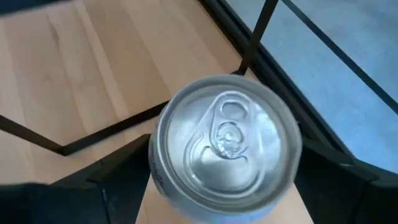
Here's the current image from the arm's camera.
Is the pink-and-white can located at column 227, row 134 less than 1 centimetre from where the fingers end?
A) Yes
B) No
B)
